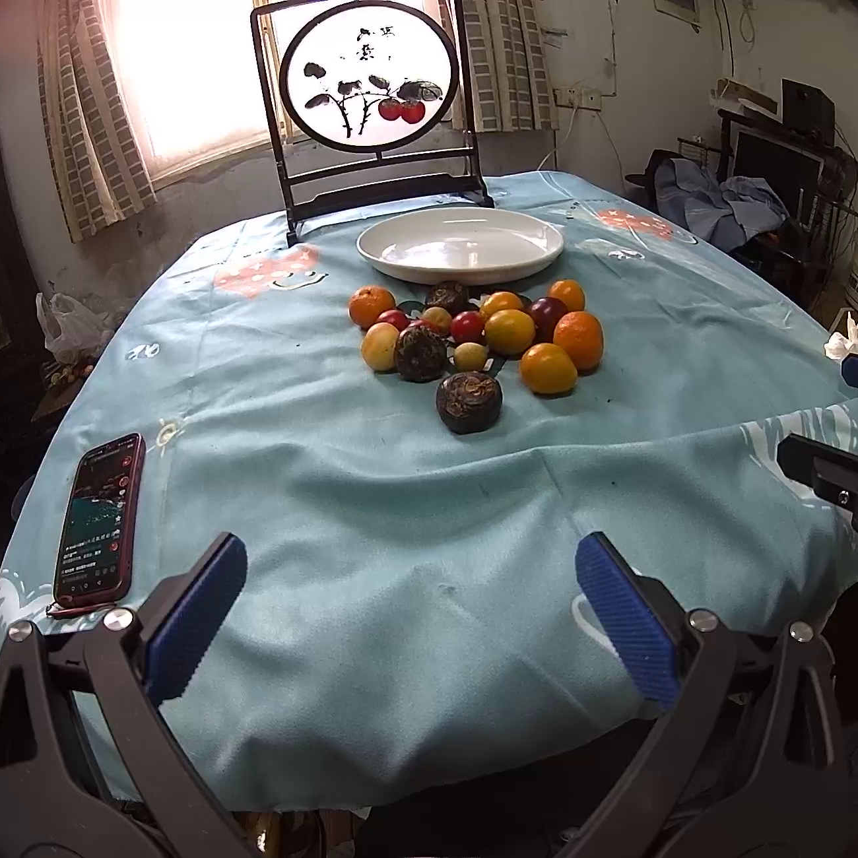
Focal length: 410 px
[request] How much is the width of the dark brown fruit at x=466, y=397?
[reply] 4 centimeters, roughly.
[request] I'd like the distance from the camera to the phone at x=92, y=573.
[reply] 20 centimeters, roughly.
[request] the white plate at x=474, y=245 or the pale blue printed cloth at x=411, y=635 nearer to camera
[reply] Should be the pale blue printed cloth.
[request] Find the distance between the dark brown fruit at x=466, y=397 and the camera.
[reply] That's 26 centimeters.
